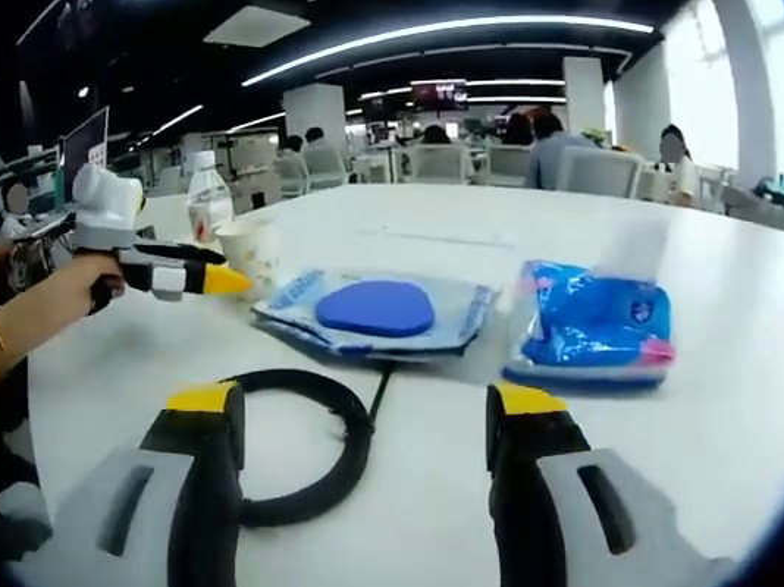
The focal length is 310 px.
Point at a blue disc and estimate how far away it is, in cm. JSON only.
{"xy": [386, 310], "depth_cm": 26.7}
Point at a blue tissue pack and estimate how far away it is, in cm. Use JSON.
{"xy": [586, 329], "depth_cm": 16.4}
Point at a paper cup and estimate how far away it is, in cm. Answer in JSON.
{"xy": [247, 241], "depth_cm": 31.5}
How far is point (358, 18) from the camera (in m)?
3.354
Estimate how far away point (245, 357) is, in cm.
24.3
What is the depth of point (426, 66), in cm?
502.8
